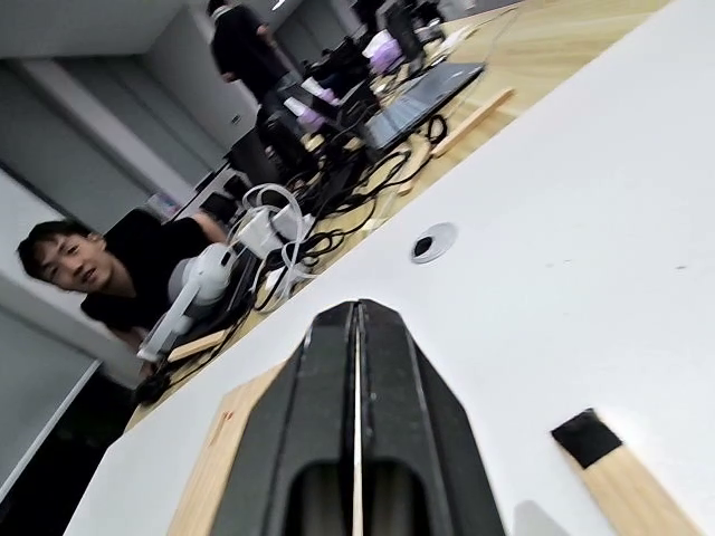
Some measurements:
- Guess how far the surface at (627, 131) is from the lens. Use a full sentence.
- The z-distance from the camera to the surface at (627, 131) is 26.4 centimeters.
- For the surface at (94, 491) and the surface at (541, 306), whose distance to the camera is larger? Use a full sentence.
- Comparing the surface at (541, 306) and the surface at (94, 491), the more distant object is the surface at (94, 491).
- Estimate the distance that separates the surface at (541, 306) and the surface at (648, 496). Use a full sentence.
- As the crow flies, the surface at (541, 306) to the surface at (648, 496) is 11.2 centimeters.
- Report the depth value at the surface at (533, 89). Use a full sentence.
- From where the picture was taken, the surface at (533, 89) is about 42.7 centimeters away.
